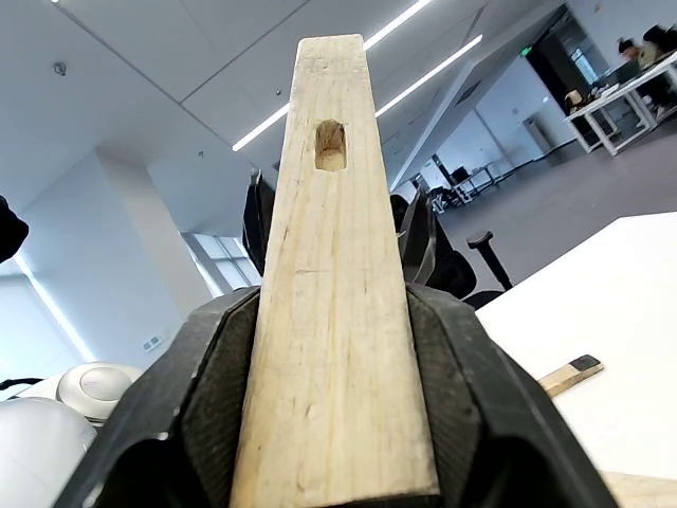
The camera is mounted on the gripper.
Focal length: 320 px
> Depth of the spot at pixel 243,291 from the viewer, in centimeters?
8.8
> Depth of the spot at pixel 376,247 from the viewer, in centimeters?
9.1
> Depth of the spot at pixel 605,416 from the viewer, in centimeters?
30.8
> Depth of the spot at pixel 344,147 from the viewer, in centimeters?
11.2
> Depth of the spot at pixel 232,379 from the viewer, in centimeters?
6.8
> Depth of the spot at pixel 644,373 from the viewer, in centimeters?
32.1
